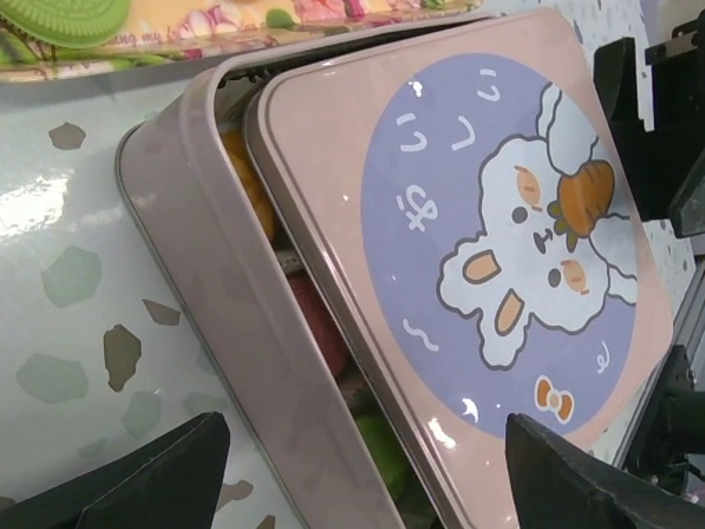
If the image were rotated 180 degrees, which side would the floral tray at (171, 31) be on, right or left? right
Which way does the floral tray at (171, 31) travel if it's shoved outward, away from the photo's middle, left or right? left
